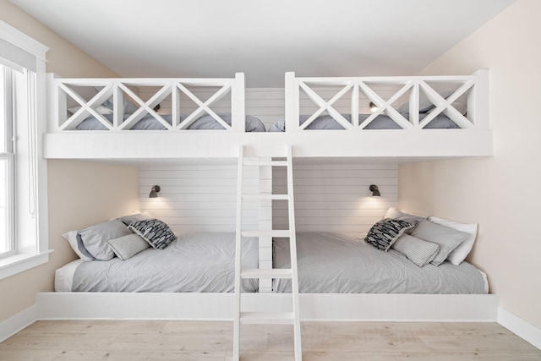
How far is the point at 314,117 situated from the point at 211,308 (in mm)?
1750

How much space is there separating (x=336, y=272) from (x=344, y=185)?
1.92 metres

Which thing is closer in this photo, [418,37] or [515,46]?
[515,46]

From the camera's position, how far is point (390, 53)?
3.26 meters

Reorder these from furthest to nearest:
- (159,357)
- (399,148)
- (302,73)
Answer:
(302,73) → (399,148) → (159,357)

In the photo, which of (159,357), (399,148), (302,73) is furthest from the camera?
(302,73)

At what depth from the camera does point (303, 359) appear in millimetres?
2045

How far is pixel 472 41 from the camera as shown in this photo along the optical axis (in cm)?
280

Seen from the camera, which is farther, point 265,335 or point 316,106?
point 316,106

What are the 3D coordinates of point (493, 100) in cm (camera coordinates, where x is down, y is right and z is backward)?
(-65, 180, -254)

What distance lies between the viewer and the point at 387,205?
432 cm

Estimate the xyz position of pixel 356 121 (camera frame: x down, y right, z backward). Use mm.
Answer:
(-479, 695, -2545)

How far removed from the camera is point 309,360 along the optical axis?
6.68 feet

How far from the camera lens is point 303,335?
2328mm

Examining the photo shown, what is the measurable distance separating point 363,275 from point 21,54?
318 centimetres

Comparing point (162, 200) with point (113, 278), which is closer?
point (113, 278)

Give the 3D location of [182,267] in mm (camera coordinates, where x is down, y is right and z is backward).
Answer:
(733, -744, -2646)

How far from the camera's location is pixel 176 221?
4.34 metres

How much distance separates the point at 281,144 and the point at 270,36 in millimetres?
1088

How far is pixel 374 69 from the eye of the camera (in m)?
3.69

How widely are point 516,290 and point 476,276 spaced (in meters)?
0.27

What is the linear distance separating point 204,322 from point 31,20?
109 inches

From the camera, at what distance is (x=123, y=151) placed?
100 inches
